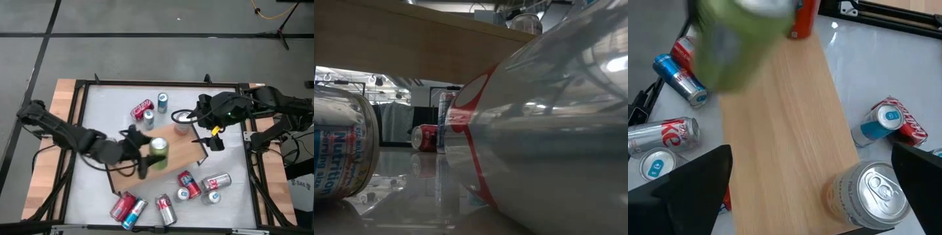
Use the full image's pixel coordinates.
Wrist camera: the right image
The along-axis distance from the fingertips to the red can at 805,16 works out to 310mm.
